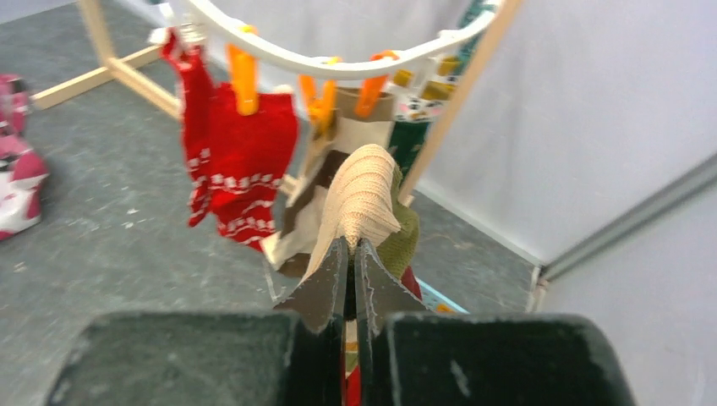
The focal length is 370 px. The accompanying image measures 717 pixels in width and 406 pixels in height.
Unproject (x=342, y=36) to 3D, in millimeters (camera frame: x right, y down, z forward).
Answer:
(-24, -285, 621)

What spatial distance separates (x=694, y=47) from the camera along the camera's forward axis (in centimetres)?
40.7

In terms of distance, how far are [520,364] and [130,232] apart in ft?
1.980

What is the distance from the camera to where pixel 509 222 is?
0.683 meters

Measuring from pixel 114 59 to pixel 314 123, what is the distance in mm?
558

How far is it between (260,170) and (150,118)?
0.421m

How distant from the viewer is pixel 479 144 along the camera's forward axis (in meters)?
0.614

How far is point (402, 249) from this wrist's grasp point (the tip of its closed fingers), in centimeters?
3.3

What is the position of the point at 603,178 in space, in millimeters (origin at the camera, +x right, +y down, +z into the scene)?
(370, -38, 544)

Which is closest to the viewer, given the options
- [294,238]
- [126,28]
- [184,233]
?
[294,238]

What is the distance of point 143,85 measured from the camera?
65.3 centimetres

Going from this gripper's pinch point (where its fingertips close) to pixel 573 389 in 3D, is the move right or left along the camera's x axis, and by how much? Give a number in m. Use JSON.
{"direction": "right", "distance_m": 0.019}

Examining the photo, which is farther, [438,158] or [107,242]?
[438,158]

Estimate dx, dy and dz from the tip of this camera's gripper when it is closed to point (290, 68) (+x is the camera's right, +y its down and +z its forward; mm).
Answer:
(-46, -114, 113)

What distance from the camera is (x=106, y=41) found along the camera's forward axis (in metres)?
0.633

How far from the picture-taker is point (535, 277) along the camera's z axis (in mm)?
661

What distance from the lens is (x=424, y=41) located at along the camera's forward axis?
0.555 m

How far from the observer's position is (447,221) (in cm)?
68.4

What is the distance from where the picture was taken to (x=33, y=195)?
1.573ft

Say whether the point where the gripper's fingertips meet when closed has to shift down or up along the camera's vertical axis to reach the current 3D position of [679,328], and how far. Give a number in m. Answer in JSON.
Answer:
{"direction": "down", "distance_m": 0.111}

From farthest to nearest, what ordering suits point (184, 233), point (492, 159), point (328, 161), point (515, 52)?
point (492, 159) → point (184, 233) → point (515, 52) → point (328, 161)

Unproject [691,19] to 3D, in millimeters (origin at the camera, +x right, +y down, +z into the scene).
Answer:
(363, -200, 395)

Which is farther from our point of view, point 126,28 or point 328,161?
point 126,28

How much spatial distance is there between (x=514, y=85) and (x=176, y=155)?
0.553m

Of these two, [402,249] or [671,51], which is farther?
[671,51]

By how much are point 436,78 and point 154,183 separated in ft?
1.560

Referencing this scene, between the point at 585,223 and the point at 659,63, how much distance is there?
26.5 centimetres
